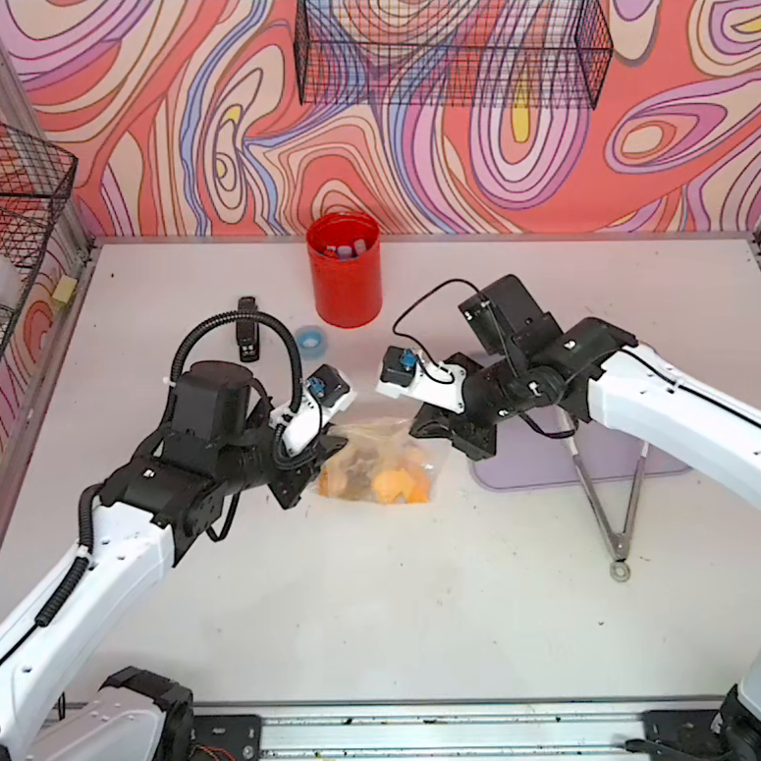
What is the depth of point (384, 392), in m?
0.727
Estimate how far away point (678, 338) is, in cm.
109.9
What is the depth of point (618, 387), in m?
0.574
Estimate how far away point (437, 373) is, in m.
0.715
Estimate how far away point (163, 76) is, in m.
1.031
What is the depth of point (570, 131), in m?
1.120
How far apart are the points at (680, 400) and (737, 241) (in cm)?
82.1
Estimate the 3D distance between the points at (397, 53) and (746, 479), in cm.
75.2
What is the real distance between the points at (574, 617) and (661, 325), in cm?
47.5
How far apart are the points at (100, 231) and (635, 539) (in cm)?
98.0
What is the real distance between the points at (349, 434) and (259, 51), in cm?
55.8
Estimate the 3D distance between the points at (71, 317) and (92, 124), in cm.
30.5
